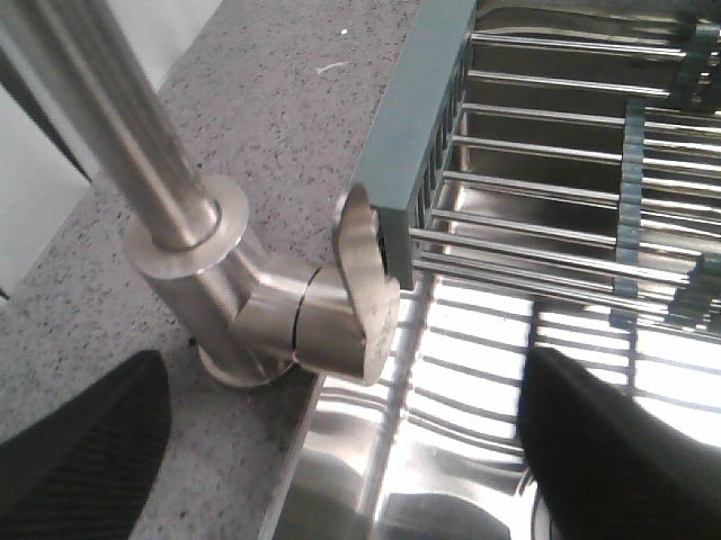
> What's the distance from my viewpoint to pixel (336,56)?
371 millimeters
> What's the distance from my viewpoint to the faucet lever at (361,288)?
179 millimeters
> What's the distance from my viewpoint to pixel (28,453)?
77 millimeters
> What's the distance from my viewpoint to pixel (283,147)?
331 millimeters
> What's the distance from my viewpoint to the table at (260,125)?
344 millimeters
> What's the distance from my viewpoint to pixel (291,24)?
397 millimeters
